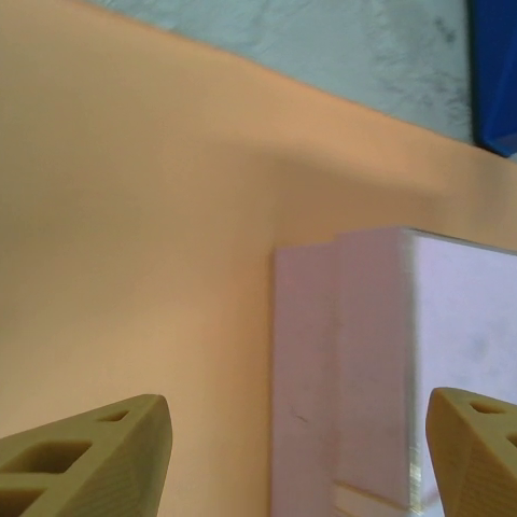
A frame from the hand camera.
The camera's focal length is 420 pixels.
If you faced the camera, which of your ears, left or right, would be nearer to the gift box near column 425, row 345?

Left

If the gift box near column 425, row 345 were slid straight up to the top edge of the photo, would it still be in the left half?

No

